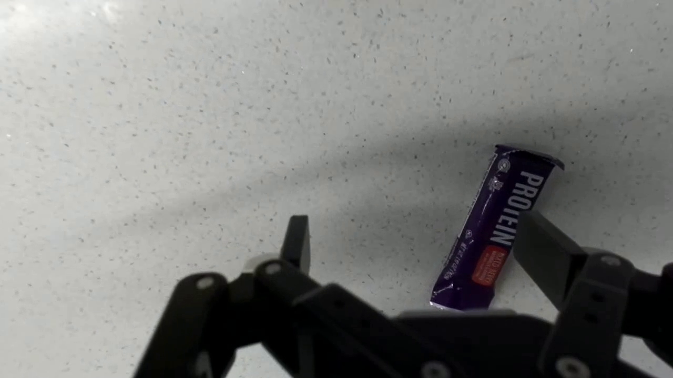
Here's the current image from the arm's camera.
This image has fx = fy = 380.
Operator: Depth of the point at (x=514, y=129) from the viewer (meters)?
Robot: The point at (x=514, y=129) sits about 0.276 meters away.
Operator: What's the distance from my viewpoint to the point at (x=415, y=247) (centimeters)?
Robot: 30.6 centimeters.
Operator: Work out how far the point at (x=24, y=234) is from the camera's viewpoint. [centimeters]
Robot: About 30.3 centimeters.
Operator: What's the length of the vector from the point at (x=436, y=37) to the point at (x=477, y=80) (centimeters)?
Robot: About 4.2 centimeters.
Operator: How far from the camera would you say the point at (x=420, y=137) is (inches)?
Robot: The camera is 10.9 inches from the point at (x=420, y=137).
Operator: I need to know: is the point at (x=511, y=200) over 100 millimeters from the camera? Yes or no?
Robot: yes
